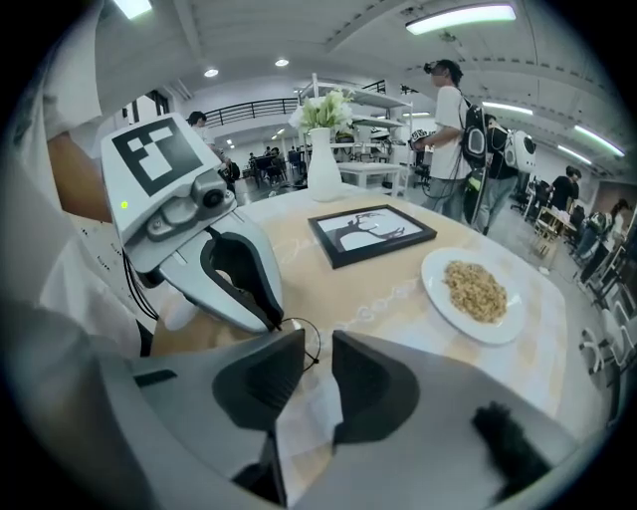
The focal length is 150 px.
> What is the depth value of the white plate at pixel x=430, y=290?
about 5.8 in
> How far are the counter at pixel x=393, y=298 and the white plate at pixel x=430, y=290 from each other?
about 1.8 in
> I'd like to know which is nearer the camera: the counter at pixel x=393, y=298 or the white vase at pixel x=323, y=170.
the counter
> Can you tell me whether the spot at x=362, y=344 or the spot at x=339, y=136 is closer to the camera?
the spot at x=362, y=344
